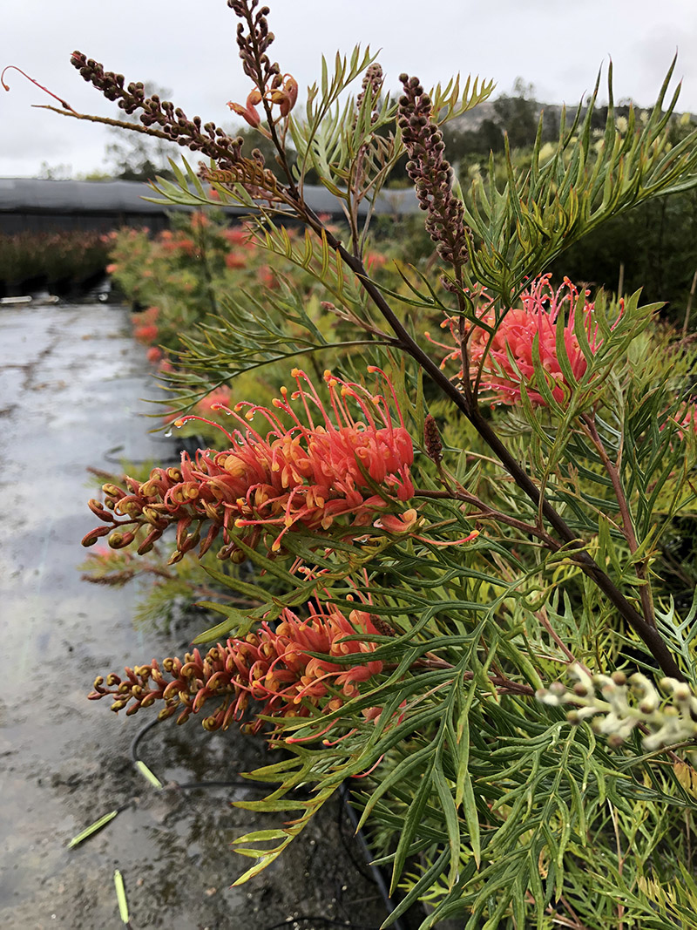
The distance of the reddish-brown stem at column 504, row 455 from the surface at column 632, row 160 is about 13.3 cm.
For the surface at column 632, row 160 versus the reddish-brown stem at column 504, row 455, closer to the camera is the surface at column 632, row 160.
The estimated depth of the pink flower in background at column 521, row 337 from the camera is 43.6 cm.
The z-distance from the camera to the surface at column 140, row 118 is 39.6 cm.
